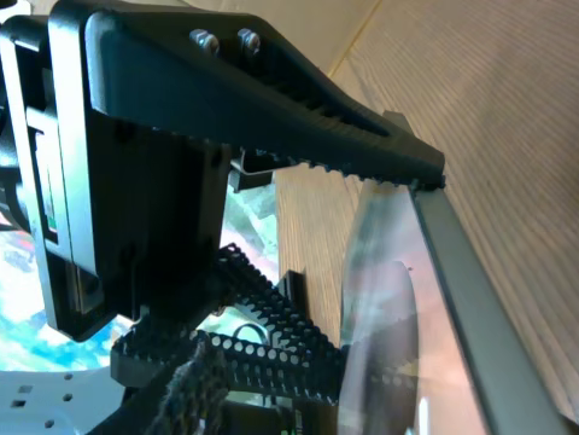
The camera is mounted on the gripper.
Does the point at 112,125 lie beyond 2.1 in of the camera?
Yes
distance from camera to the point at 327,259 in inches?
Approximately 18.2 in
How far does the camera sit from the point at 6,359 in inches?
Approximately 48.3 in
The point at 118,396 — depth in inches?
Approximately 11.3 in
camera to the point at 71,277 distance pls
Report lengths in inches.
Approximately 4.9 in
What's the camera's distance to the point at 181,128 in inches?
Approximately 3.2 in
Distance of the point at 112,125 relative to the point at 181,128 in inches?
Approximately 0.8 in
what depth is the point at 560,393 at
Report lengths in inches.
Approximately 7.5 in
